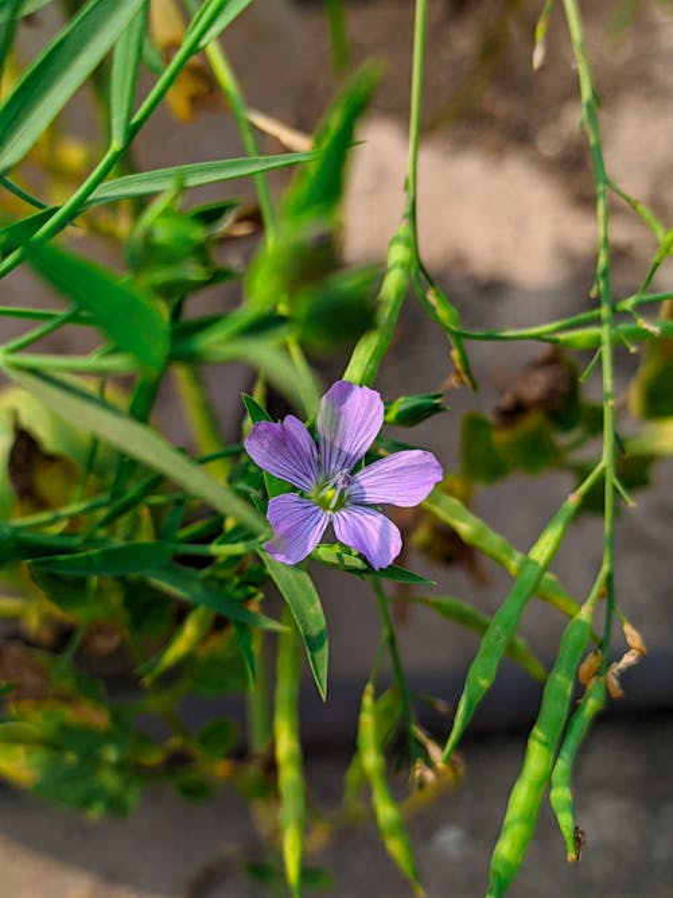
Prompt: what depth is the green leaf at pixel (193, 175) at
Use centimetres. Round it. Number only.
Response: 21

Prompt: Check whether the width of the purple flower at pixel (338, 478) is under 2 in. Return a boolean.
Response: True

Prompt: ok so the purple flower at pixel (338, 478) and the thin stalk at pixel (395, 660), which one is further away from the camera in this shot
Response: thin stalk

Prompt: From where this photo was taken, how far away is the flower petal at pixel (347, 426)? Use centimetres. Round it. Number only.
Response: 21

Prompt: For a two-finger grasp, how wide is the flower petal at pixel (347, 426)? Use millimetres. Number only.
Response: 8

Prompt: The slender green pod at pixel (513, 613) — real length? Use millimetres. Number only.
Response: 47

